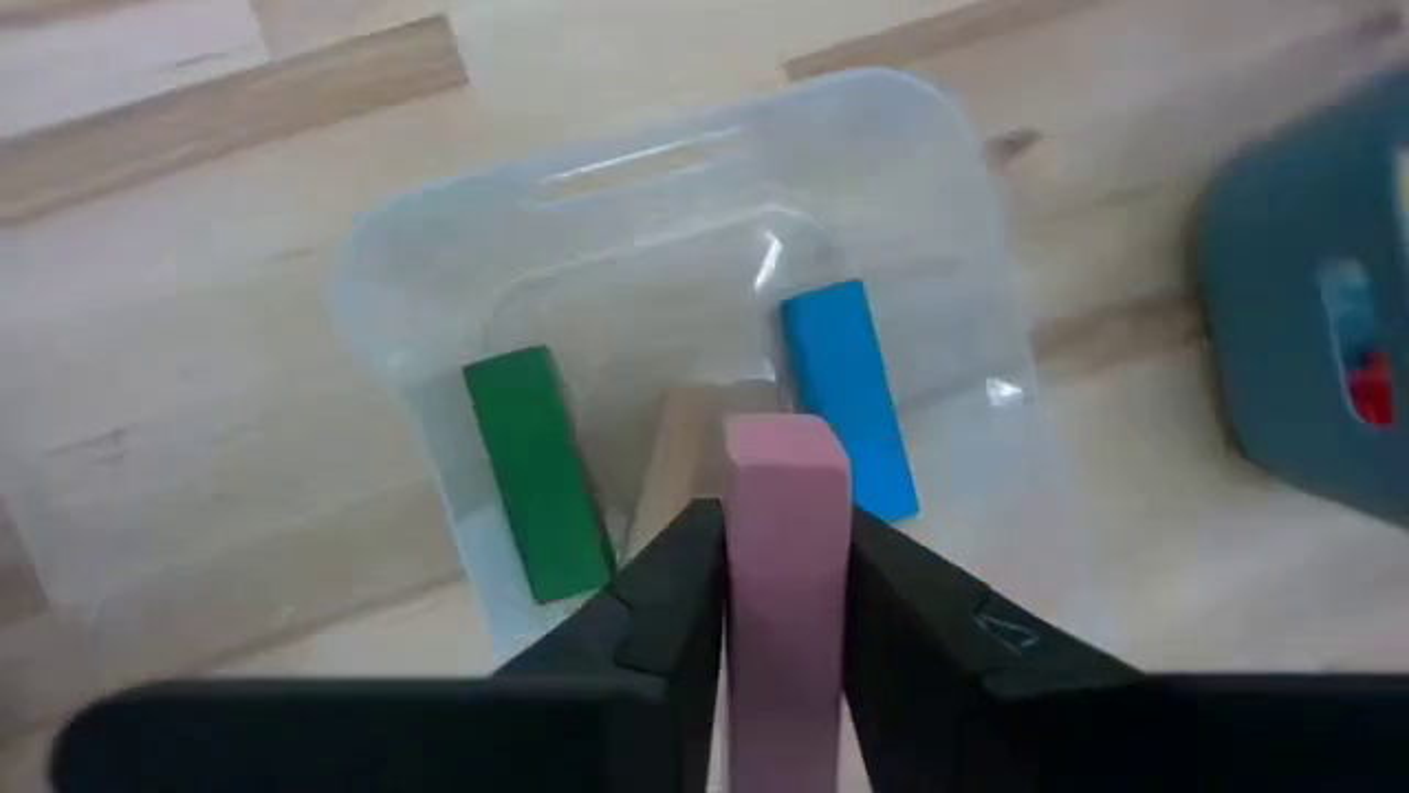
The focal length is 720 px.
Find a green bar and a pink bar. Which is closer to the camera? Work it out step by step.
Green bar: pixel (520, 410), depth ≈ 20.6 cm
Pink bar: pixel (789, 472), depth ≈ 8.4 cm
Depths: 8.4 < 20.6
Answer: pink bar
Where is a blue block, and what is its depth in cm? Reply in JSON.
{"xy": [828, 331], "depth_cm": 21.7}
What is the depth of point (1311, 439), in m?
0.211
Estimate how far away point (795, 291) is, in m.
0.234
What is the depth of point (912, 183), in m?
0.237
